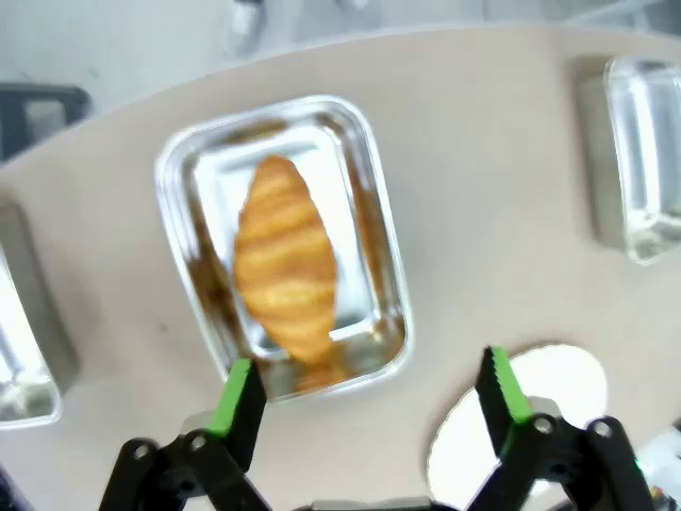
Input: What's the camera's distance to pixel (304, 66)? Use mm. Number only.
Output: 247
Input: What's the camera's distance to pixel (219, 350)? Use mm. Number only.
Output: 236
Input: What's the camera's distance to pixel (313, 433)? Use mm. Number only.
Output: 319
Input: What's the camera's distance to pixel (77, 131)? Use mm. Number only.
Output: 230
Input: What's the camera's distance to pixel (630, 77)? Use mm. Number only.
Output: 266
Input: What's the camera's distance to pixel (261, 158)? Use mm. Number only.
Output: 254
